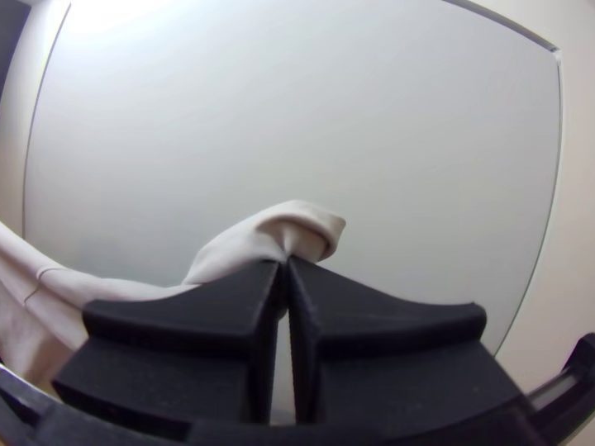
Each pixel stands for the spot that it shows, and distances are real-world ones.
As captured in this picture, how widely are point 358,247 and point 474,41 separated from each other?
2.085 ft

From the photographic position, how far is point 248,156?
652 millimetres

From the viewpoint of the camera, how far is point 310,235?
11.1 centimetres

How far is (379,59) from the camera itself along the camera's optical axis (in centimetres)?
57.8

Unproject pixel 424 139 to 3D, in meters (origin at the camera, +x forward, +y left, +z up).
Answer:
(0.597, -0.299, 0.187)

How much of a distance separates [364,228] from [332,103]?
0.980ft

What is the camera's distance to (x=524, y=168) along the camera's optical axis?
1.866ft

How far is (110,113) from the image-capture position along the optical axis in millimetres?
681

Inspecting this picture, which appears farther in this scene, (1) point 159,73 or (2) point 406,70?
(1) point 159,73

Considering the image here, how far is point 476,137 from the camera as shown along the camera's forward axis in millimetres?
577

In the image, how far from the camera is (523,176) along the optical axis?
57.3 centimetres

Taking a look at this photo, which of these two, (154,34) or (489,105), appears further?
(154,34)

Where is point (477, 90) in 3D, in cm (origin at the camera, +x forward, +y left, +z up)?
(55.5, -46.3, 31.8)

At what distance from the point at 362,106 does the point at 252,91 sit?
0.267 m

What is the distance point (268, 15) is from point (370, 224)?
593 millimetres

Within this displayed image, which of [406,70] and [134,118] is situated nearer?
[406,70]

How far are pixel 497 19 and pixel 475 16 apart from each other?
0.082m

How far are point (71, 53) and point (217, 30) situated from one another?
668 millimetres

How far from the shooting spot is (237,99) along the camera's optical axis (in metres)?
0.634

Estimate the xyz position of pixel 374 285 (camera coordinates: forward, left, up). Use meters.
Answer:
(0.665, -0.187, -0.155)

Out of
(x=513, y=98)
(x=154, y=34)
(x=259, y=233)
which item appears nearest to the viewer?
(x=259, y=233)

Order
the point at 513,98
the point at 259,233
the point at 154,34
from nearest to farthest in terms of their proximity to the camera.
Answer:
the point at 259,233 < the point at 513,98 < the point at 154,34

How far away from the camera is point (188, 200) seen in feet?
2.250
